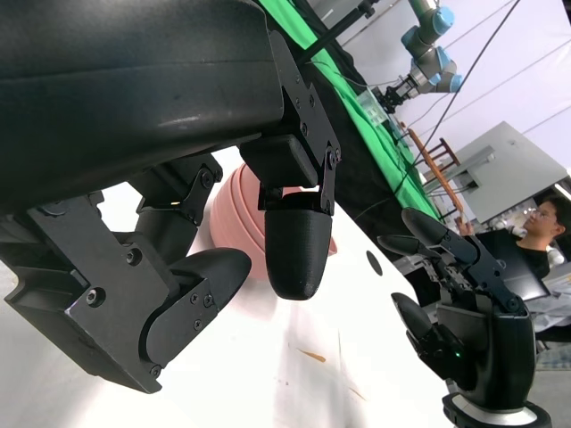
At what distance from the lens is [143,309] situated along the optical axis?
96mm

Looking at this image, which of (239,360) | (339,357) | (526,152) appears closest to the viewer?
(239,360)

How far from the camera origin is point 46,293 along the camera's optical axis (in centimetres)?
8.3

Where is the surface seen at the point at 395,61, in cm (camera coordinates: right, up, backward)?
(60.9, 88.6, -203.7)

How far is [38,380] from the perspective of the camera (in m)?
0.17

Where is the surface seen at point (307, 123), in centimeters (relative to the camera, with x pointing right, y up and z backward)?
(0.6, 3.2, -12.6)

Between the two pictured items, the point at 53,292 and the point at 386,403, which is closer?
the point at 53,292

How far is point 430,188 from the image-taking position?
59.64 inches

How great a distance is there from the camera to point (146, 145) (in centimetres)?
6.9

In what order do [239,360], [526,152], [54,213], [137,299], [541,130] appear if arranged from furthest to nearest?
[541,130] → [526,152] → [239,360] → [137,299] → [54,213]

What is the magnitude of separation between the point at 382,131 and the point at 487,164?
768 millimetres

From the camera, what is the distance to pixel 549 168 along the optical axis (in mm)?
1454

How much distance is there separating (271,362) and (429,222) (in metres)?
0.18

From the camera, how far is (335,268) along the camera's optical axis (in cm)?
54.0

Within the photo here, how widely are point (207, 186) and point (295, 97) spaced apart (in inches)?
2.15

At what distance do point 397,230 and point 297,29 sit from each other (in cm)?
68.3

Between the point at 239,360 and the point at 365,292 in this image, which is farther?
the point at 365,292

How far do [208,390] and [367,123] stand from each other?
0.92 metres

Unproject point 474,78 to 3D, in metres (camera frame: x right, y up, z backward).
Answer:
(1.131, 0.837, -2.158)

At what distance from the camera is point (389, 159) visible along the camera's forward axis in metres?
1.05

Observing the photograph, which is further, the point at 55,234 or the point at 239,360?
the point at 239,360

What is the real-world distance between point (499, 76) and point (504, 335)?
7.884 feet

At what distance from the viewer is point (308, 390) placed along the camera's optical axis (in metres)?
0.33
